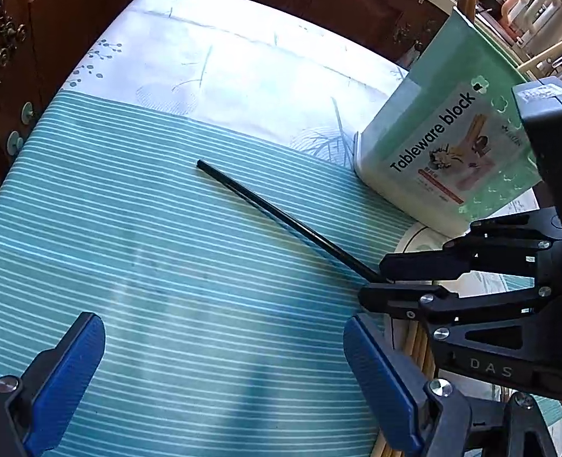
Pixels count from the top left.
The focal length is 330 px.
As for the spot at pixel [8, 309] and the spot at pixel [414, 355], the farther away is the spot at pixel [414, 355].
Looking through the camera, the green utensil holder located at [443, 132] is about 7.2 inches away.
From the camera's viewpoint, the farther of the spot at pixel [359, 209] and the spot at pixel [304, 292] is the spot at pixel [359, 209].
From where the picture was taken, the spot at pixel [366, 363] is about 4.0 inches away.
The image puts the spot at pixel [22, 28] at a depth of 10.2 inches.
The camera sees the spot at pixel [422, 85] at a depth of 7.2 inches.
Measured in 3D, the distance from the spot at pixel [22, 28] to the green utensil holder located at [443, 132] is 18.1 inches.
